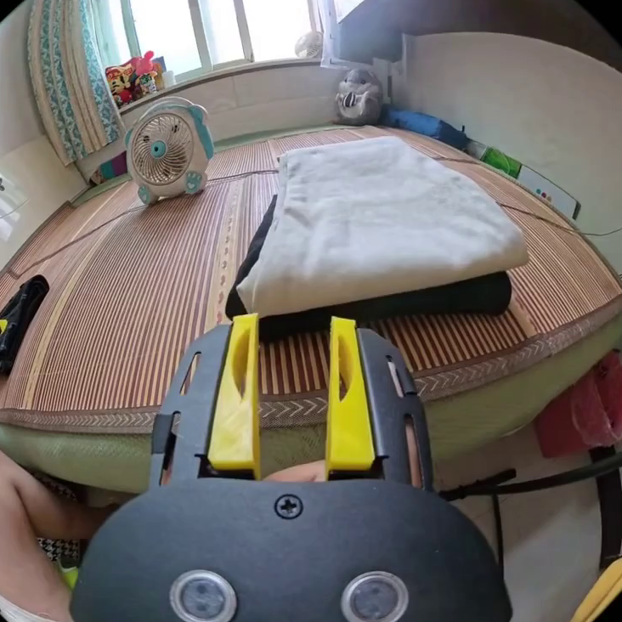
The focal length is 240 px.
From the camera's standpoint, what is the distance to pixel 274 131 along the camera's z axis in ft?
4.657

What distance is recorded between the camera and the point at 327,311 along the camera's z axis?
27.0cm

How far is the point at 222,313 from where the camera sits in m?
0.344

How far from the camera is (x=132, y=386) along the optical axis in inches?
10.69

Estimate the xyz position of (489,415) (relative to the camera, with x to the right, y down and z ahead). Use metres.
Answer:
(0.247, 0.138, 0.253)

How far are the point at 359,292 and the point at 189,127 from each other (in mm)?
779

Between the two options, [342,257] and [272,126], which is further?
[272,126]

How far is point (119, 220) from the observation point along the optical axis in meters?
0.681

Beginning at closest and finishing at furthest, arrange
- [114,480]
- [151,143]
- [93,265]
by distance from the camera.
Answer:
[114,480]
[93,265]
[151,143]

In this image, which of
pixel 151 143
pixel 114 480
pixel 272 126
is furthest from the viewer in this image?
pixel 272 126

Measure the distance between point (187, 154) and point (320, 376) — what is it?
0.802 m

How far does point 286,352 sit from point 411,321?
170 mm

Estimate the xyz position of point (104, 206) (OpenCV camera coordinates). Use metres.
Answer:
(-1.119, -0.599, 0.930)

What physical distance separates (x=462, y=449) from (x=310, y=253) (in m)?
0.327

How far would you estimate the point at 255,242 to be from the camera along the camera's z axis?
1.200ft

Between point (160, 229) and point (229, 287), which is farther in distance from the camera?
point (160, 229)

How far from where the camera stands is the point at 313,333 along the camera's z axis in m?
0.303

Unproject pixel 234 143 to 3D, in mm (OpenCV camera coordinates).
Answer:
(-490, -1116, 1309)

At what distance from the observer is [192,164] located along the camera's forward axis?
64.0cm

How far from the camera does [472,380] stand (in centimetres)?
24.8

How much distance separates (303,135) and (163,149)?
3.010 feet

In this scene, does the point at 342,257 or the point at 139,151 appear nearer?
the point at 342,257

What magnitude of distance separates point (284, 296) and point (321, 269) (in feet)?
0.157
